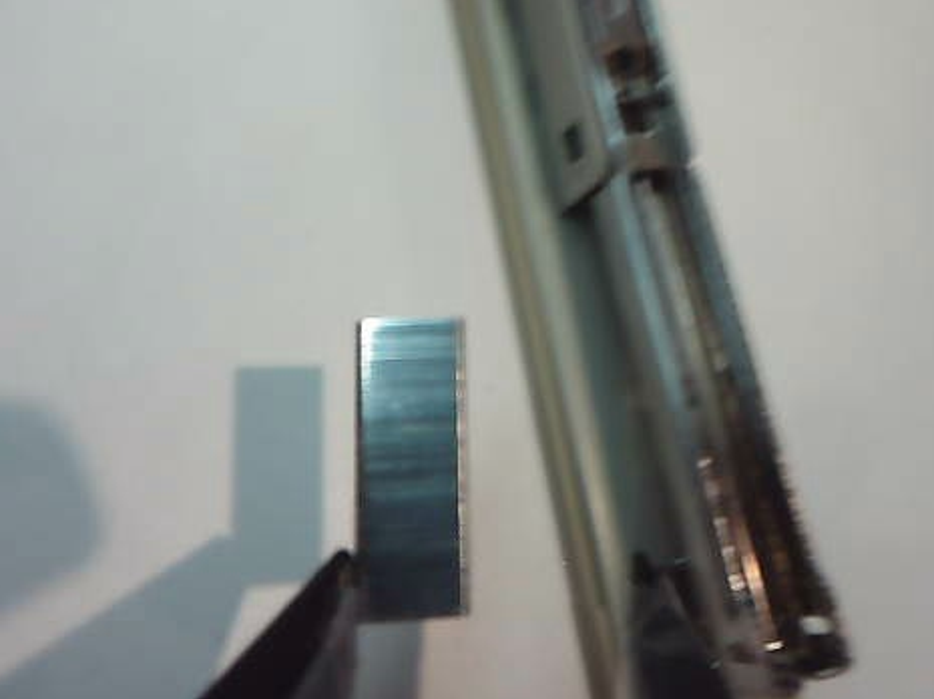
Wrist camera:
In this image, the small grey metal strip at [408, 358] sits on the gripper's left.
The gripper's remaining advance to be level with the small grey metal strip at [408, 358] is 1.0 inches.
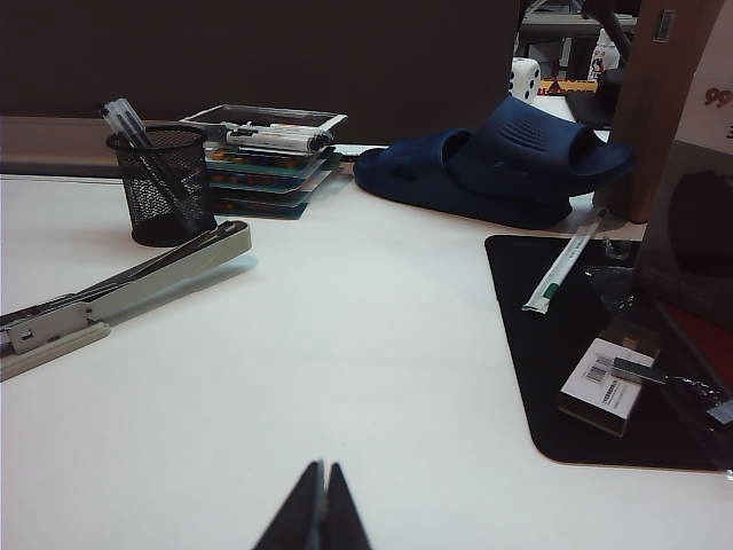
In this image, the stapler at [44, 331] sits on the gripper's left.
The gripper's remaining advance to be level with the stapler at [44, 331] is 8.7 inches.
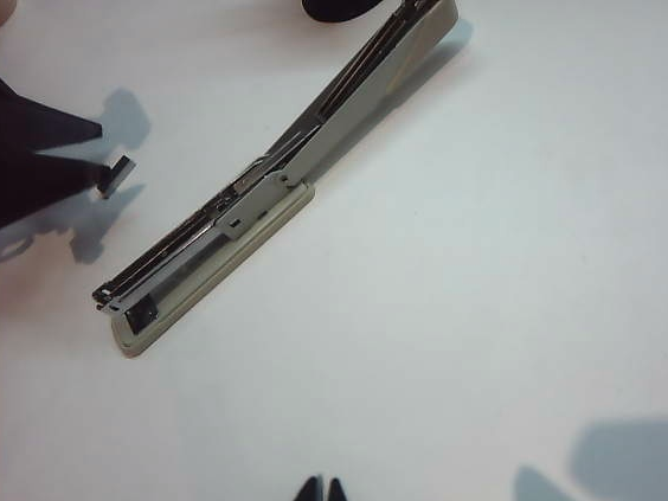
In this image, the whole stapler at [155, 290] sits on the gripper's left.
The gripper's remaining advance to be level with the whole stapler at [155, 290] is 8.9 inches.
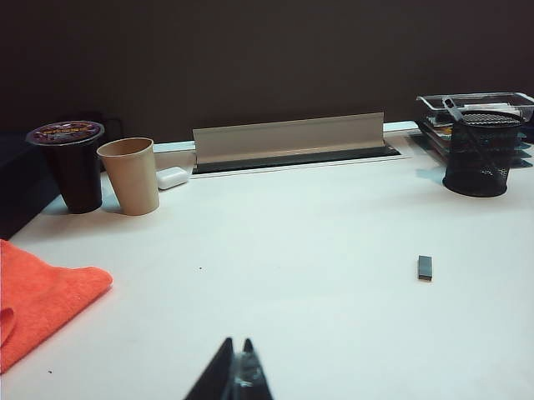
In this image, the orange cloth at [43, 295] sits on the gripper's left.
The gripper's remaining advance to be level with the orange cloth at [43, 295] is 8.4 inches.
